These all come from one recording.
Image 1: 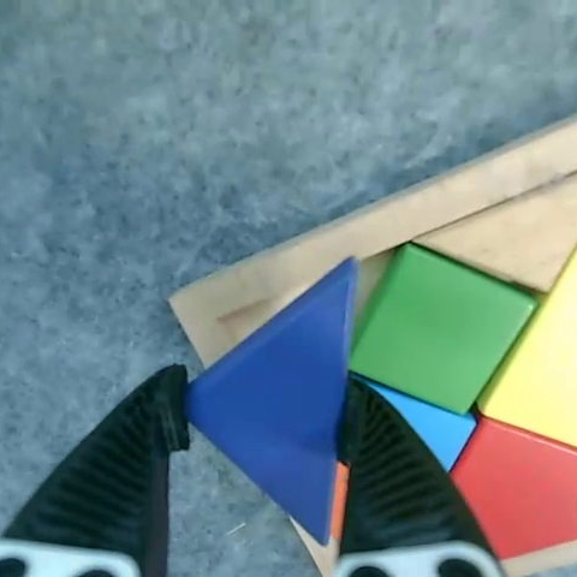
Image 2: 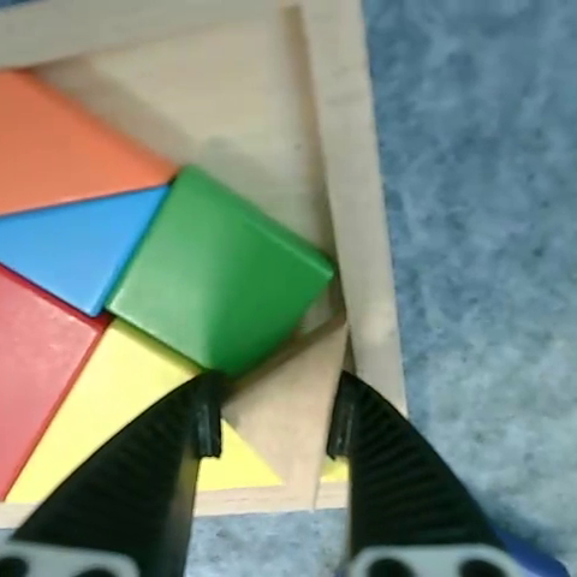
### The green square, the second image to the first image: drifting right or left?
Right

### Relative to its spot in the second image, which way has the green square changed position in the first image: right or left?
Right

